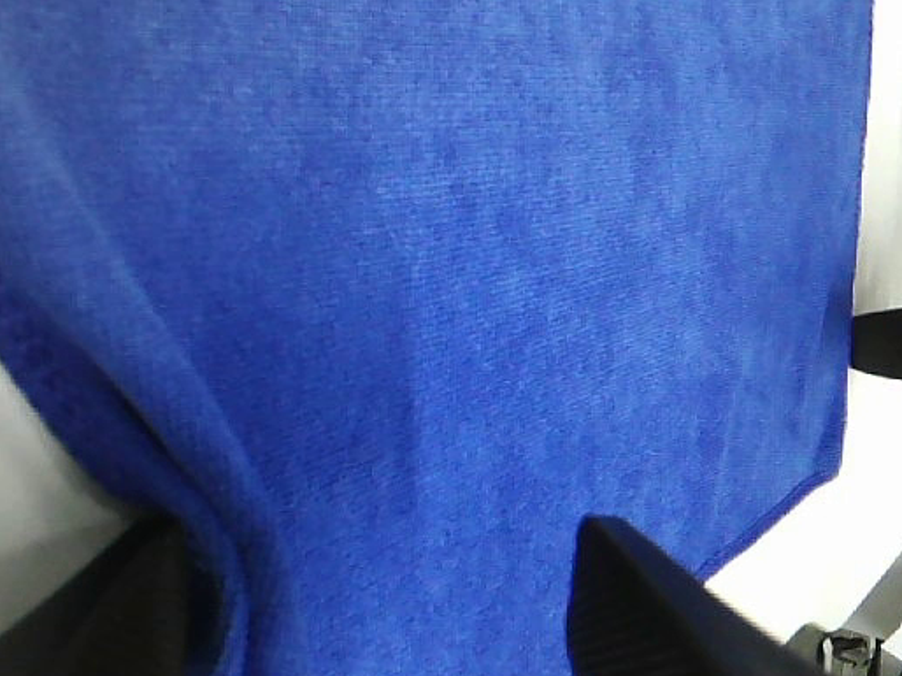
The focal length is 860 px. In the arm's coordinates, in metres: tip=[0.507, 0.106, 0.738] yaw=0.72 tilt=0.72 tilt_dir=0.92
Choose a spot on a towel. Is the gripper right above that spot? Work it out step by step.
Towel: pixel (430, 234)
Spot straight below the gripper: (284, 530)
Error right in the image ≈ 0.037 m
Error up in the image ≈ 0.044 m
Image right, in the arm's axes = (cos(yaw), sin(yaw)) = (cos(0.72), sin(0.72)) = (0.752, 0.659)
Image up, in the arm's axes = (-sin(yaw), cos(yaw)) = (-0.659, 0.752)
Move = error right · image right + error up · image up = 0.037 · (0.752, 0.659) + 0.044 · (-0.659, 0.752) = (-0.001, 0.057) m
Target = tip + move = (0.507, 0.106) + (-0.001, 0.057) = (0.506, 0.163) m
Length of the move = √((-0.001)² + 0.057²) = 0.057 m
Lined up (within 0.02 m)? 0.057 ≥ 0.02, so no
